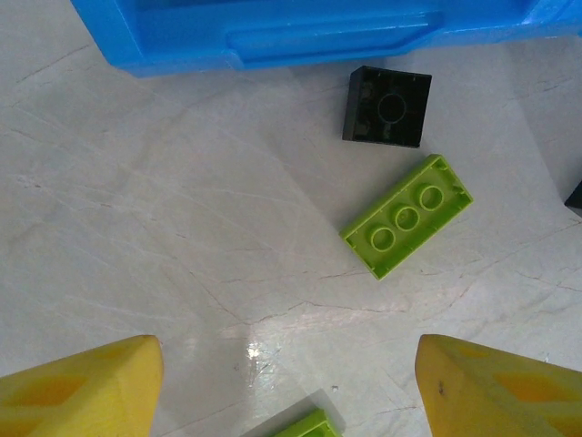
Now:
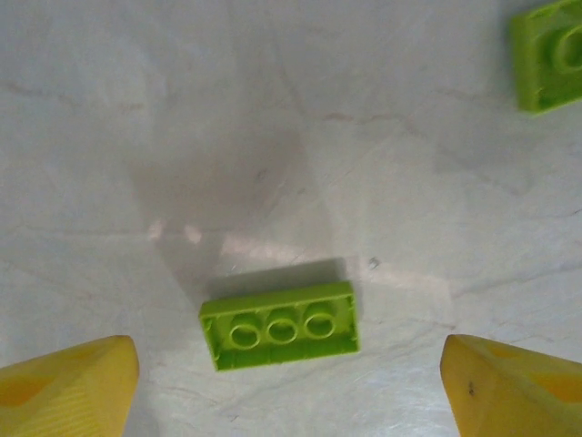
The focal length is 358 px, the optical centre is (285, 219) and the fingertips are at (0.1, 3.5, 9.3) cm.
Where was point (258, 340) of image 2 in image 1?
out of view
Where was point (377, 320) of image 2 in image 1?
[358, 422]
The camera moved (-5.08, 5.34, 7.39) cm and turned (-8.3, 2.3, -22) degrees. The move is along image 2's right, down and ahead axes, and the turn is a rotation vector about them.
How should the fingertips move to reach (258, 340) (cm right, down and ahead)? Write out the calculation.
Same point in image 1: out of view, so can't triangulate
Depth by eye ≈ 15.1 cm
Right of the camera = (x − centre x) × depth / focal length = (258 − 285) × 15.1 / 358 = -1.1 cm
Down from the camera = (y − centre y) × depth / focal length = (340 − 219) × 15.1 / 358 = 5.1 cm
From the fingertips = (right, down, depth) − fingertips = (-1.1, 5.1, 15.1) − (0.1, 3.5, 9.3) = (-1.2, 1.6, 5.8) cm
Between the fingers? no
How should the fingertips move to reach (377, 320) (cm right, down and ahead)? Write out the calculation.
Same point in image 1: (358, 422)
Lens distortion: small
Corrected for the turn = (358, 422) rotated by (8.3, -2.3, 22) degrees = (273, 367)
Shift in x = 273 − 377 = -104 px
Pixels from centre = 273 − 285 = -12 px
Depth = (focal length × move right − pixels from centre × move ahead) / shift = (358 × (-5.08) − (-12) × 7.39) / (-104) = (-1818.64 − (-88.68)) / (-104) = -1729.96 / (-104) = 16.6 cm
Right of the camera = (x − centre x) × depth / focal length = (377 − 285) × 16.6 / 358 = 4.3 cm
Down from the camera = (y − centre y) × depth / focal length = (320 − 219) × 16.6 / 358 = 4.7 cm
From the fingertips = (right, down, depth) − fingertips = (4.3, 4.7, 16.6) − (0.1, 3.5, 9.3) = (4.2, 1.2, 7.3) cm
Between the fingers? no
